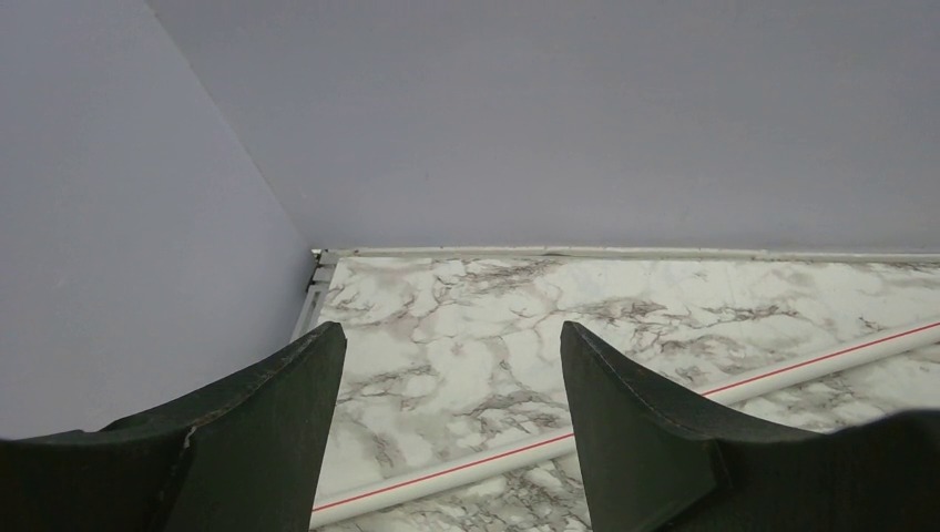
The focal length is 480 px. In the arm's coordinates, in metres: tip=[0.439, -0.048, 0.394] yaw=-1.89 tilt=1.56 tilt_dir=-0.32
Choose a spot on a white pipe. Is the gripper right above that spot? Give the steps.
White pipe: pixel (436, 479)
Spot straight below the gripper: below the picture
Offset right in the picture: about -0.074 m
Offset up in the picture: about 0.061 m
Picture right, in the arm's axes = (cos(yaw), sin(yaw)) = (cos(-1.89), sin(-1.89)) = (-0.314, -0.949)
Picture up, in the arm's axes = (-sin(yaw), cos(yaw)) = (0.949, -0.314)
Move = offset right * picture right + offset up * picture up = -0.074 * (-0.314, -0.949) + 0.061 * (0.949, -0.314) = (0.081, 0.051) m
Goal = tip + move = (0.439, -0.048) + (0.081, 0.051) = (0.520, 0.003) m
Distance to move = sqrt(0.081^2 + 0.051^2) = 0.096 m
Lined up (within 0.02 m)? 0.096 >= 0.02, so no
